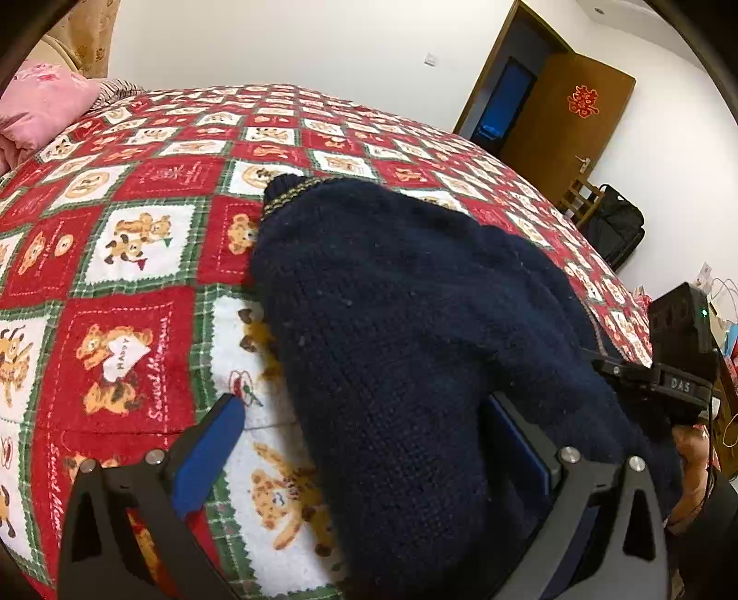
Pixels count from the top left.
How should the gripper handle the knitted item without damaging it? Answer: Grip a thick fold gently, without snagging the knit.
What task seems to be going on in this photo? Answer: Someone seems to be using grippers to fold or move a knitted garment on a bed.
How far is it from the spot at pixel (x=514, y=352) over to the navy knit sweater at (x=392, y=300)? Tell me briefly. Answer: Somewhere around 2.4 inches.
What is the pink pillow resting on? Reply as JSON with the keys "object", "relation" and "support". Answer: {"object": "pink pillow", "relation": "on", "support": "bed"}
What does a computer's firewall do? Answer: Filters network traffic to block unwanted connections.
